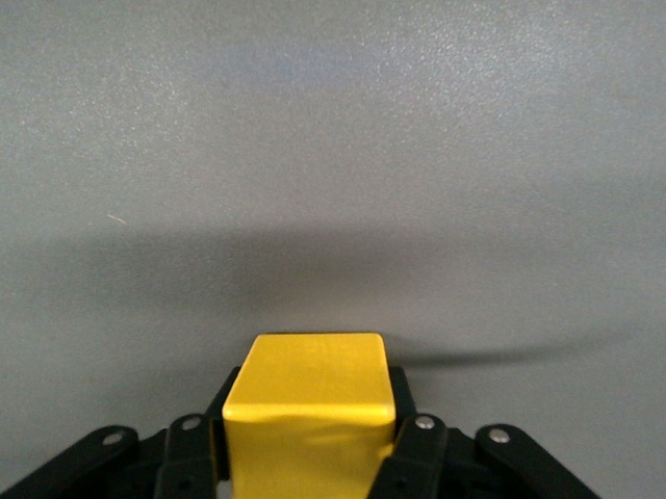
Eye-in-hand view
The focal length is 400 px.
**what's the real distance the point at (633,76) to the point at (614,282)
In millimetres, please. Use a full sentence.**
The straight-line distance between the point at (633,76) and the point at (614,282) is 73 millimetres.

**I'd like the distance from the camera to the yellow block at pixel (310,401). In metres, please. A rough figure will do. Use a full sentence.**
The distance between the lens and the yellow block at pixel (310,401) is 0.12 metres.

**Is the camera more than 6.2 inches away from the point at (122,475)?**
No

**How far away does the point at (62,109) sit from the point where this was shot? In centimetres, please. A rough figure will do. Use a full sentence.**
The range from the camera to the point at (62,109) is 14 centimetres.

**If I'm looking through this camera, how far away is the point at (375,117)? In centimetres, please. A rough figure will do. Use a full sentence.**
From the viewpoint of this photo, the point at (375,117) is 14 centimetres away.

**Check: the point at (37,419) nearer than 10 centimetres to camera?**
No

